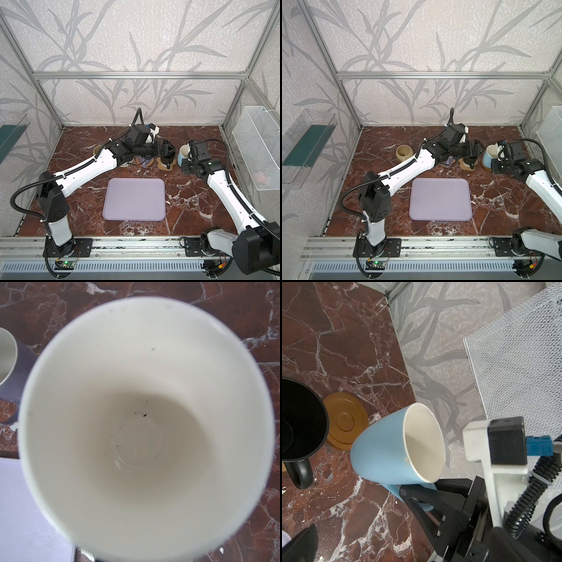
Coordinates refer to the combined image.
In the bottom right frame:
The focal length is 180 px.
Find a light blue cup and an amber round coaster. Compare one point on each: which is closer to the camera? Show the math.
Light blue cup: at (391, 447), depth ≈ 17.8 cm
Amber round coaster: at (345, 420), depth ≈ 36.3 cm
Comparison: 17.8 < 36.3
Closer to the camera: light blue cup
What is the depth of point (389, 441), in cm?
18.0
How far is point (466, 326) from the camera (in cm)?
49.5
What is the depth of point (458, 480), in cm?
20.7
